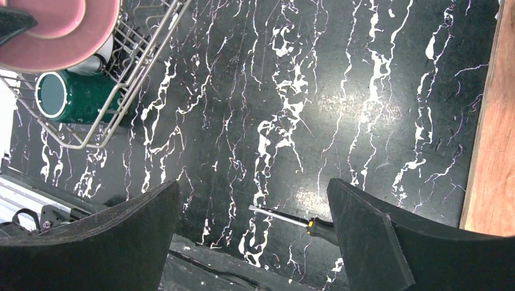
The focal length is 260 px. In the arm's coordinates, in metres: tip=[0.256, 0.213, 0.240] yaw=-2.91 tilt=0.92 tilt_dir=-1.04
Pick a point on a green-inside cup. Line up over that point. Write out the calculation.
Green-inside cup: at (72, 94)
Where the gripper would land: (308, 159)
Offset right in the picture ≈ -0.324 m
Offset up in the picture ≈ 0.094 m
Picture right, in the arm's axes = (cos(yaw), sin(yaw)) = (cos(-2.91), sin(-2.91)) = (-0.973, -0.230)
Picture up, in the arm's axes = (-sin(yaw), cos(yaw)) = (0.230, -0.973)
Move = offset right × picture right + offset up × picture up = -0.324 × (-0.973, -0.230) + 0.094 × (0.230, -0.973) = (0.337, -0.017) m
New position = tip + move = (0.256, 0.213) + (0.337, -0.017) = (0.593, 0.196) m
Length of the move = √(0.337² + (-0.017)²) = 0.337 m
Lined up already (within 0.02 m)? 0.337 ≥ 0.02, so no
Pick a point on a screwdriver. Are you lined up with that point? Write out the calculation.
Screwdriver: at (319, 227)
Where the gripper would land: (308, 159)
Offset right in the picture ≈ 0.016 m
Offset up in the picture ≈ -0.089 m
Picture right, in the arm's axes = (cos(yaw), sin(yaw)) = (cos(-2.91), sin(-2.91)) = (-0.973, -0.230)
Picture up, in the arm's axes = (-sin(yaw), cos(yaw)) = (0.230, -0.973)
Move = offset right × picture right + offset up × picture up = 0.016 × (-0.973, -0.230) + (-0.089) × (0.230, -0.973) = (-0.036, 0.083) m
New position = tip + move = (0.256, 0.213) + (-0.036, 0.083) = (0.220, 0.296) m
Length of the move = √((-0.036)² + 0.083²) = 0.090 m
Lined up (within 0.02 m)? 0.090 ≥ 0.02, so no
